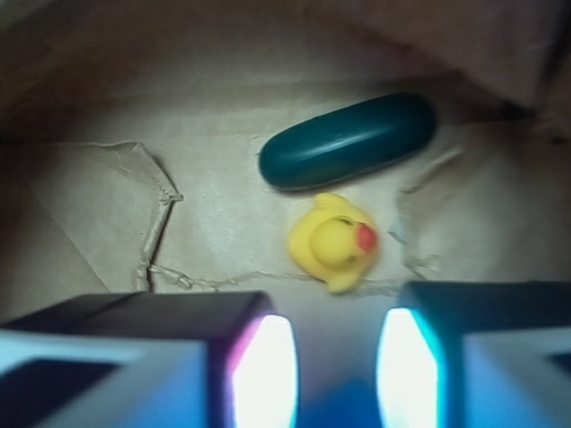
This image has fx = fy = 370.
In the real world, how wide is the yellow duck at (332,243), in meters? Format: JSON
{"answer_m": 0.032}
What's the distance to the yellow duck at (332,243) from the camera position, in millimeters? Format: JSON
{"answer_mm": 136}
